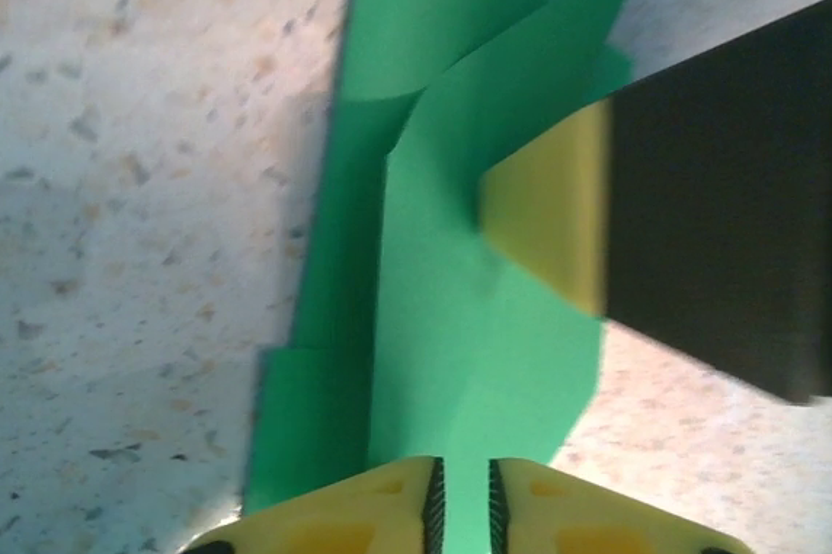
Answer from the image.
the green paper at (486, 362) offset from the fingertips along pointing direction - 0.044 m
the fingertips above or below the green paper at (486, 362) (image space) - below
